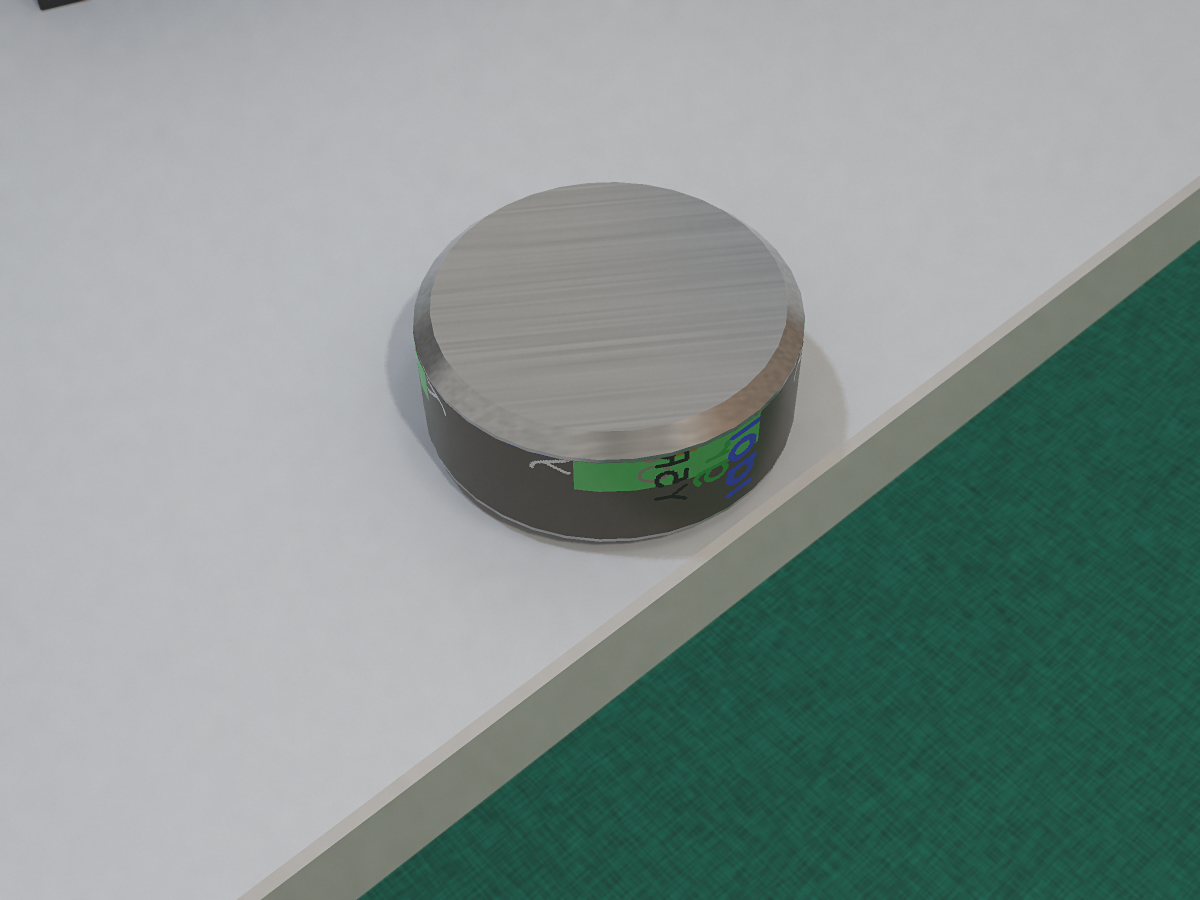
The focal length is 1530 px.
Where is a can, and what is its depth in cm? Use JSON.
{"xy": [609, 360], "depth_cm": 31.7}
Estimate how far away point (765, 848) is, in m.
1.049
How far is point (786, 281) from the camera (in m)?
0.333
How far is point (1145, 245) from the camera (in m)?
0.404
